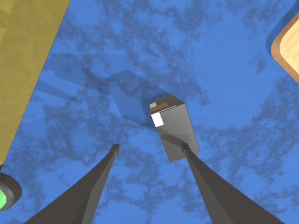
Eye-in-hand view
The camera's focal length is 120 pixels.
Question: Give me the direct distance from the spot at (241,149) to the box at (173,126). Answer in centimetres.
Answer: I'd say 20.9 centimetres.

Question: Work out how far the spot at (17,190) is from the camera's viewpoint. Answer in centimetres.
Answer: 26.3 centimetres, roughly.

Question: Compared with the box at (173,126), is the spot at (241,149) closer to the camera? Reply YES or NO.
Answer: NO

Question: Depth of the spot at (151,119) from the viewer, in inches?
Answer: Close to 9.3 inches.

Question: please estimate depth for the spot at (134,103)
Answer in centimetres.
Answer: Roughly 22.7 centimetres from the viewpoint.

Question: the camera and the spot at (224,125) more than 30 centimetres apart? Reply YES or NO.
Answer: NO

